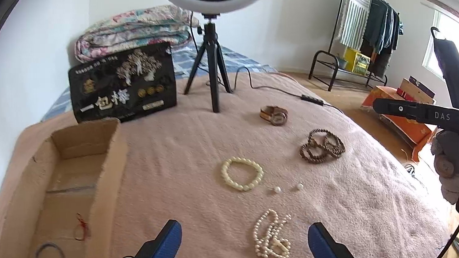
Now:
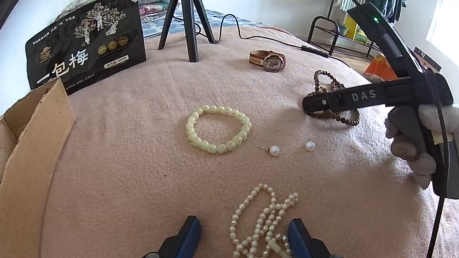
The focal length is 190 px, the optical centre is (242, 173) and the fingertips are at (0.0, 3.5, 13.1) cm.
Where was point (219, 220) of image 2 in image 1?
[247, 228]
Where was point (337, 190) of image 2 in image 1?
[316, 214]
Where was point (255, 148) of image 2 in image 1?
[265, 187]
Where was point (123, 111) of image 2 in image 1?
[172, 154]
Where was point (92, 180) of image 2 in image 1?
[159, 203]
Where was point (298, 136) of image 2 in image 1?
[292, 179]
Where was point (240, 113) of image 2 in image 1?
[255, 164]
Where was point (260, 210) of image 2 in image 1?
[269, 224]
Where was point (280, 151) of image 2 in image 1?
[281, 189]
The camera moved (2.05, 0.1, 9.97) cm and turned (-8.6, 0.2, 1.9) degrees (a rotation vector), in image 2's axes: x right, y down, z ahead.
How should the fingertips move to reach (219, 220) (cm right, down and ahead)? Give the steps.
Same point in image 1: (247, 228)
Lens distortion: small
With the camera's turn undone = (247, 228) rotated by (8.6, -0.2, -1.9) degrees = (247, 198)
Parallax in x = 247 - 219 = 28 px
Pixels from centre = 247 - 242 = 5 px
Depth = (focal length * move right - pixels from centre * move ahead) / parallax = (190 * 2.05 - 5 * 9.97) / 28 = (389.5 - 49.85) / 28 = 339.65 / 28 = 12.1 cm
Right of the camera ~ -1.6 cm
Down from the camera ~ 3.1 cm
Offset = (right, down, depth) - fingertips = (-1.6, 3.1, 12.1) - (0.0, 3.5, 13.1) = (-1.6, -0.4, -1.0) cm
Between the fingers? yes
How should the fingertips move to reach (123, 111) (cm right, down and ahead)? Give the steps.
Same point in image 1: (172, 154)
Lens distortion: too large to triangulate
Depth by eye ~ 17.4 cm
Right of the camera ~ -13.4 cm
Down from the camera ~ -6.9 cm
Offset = (right, down, depth) - fingertips = (-13.4, -6.9, 17.4) - (0.0, 3.5, 13.1) = (-13.4, -10.4, 4.3) cm
Between the fingers? no
